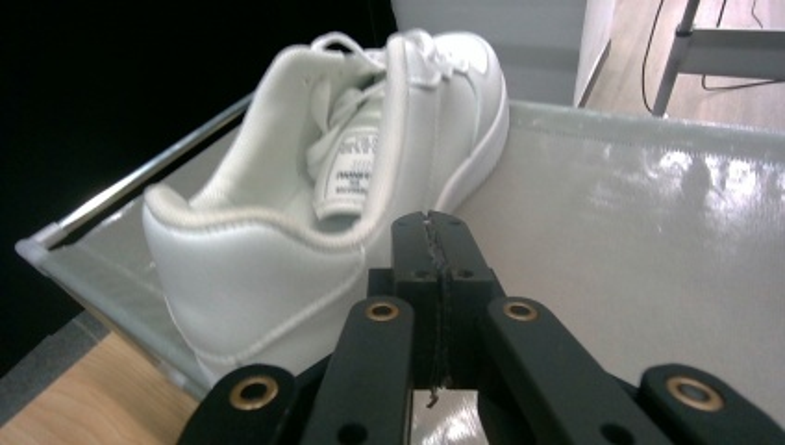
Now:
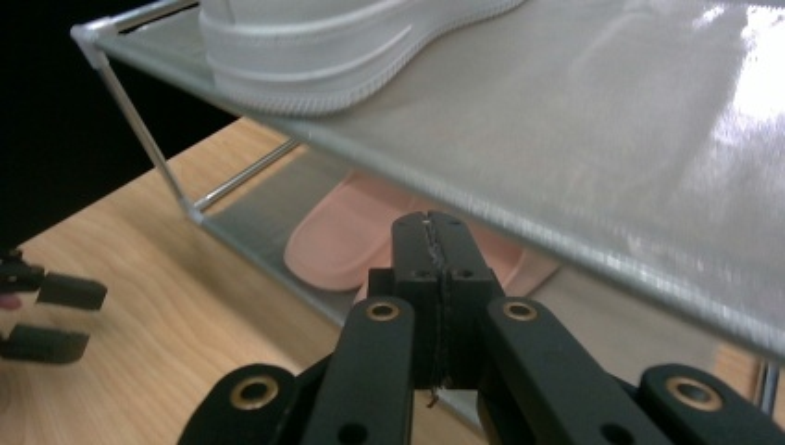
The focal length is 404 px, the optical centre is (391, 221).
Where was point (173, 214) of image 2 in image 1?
[152, 375]
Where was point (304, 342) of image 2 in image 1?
out of view
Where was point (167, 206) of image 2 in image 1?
[145, 366]
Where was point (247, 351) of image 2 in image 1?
out of view
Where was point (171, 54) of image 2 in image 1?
[122, 278]
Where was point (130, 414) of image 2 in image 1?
out of view
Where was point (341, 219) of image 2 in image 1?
hidden
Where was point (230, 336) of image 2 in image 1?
out of view
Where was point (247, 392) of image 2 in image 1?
on the gripper
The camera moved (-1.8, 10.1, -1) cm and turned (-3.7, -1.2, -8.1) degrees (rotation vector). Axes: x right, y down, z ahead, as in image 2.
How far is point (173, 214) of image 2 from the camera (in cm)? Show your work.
Match in image 1: (152, 375)
Lens distortion: small
Corrected for the turn = (152, 375) rotated by (3.7, 1.2, 8.1) degrees = (151, 311)
Shift in y = 311 - 214 = 97 px
Pixels from centre = 311 - 221 = 90 px
Depth = (focal length * move down - pixels from centre * move ahead) / shift = (404 * 10.1 - 90 * (-1)) / 97 = (4080.4 - (-90)) / 97 = 4170.4 / 97 = 43.0 cm
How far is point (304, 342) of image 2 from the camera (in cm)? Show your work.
Match in image 1: out of view, so can't triangulate
Depth ≈ 31.3 cm
